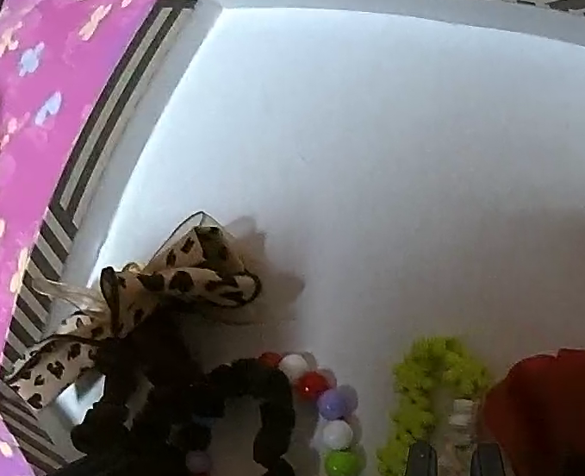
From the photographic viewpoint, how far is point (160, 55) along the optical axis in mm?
248

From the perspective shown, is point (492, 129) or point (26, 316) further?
point (26, 316)

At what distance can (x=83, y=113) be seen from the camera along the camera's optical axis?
0.335 metres

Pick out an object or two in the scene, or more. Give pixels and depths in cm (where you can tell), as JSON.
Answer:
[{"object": "black hair tie", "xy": [264, 404]}, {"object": "round-bead bracelet", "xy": [334, 430]}, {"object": "leopard-print bow scrunchie", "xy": [178, 266], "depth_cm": 16.4}]

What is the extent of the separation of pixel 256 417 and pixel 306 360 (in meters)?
0.027

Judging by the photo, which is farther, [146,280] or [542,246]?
[146,280]

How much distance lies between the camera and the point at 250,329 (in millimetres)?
185

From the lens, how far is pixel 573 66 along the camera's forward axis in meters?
0.144

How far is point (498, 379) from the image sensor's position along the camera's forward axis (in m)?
0.130

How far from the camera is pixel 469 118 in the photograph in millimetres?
160

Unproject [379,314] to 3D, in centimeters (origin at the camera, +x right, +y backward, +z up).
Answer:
(2.6, -15.7, -2.3)

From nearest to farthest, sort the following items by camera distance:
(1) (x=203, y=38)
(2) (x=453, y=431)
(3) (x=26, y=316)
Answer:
1. (2) (x=453, y=431)
2. (3) (x=26, y=316)
3. (1) (x=203, y=38)

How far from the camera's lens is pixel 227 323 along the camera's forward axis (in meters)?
0.192

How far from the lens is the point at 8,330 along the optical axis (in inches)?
9.02

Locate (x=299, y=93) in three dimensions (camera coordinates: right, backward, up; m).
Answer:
(0.001, -0.207, 0.057)

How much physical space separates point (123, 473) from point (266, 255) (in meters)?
0.089

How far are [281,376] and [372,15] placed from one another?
14.1 cm

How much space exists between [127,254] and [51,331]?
0.189 feet
